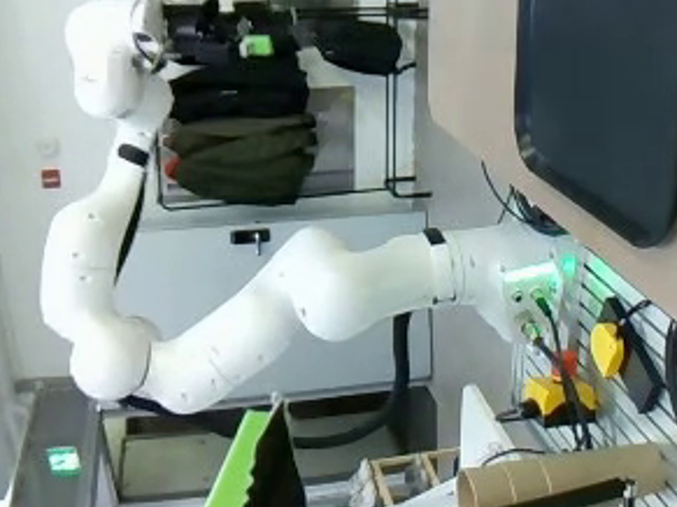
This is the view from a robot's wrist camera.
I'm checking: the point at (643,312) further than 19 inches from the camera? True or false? true
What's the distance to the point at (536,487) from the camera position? 36.0 inches
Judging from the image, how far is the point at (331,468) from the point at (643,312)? 179.3 inches
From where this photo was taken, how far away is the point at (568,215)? 32.1 inches
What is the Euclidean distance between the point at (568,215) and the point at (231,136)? 139.3 inches
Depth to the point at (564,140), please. 32.2 inches
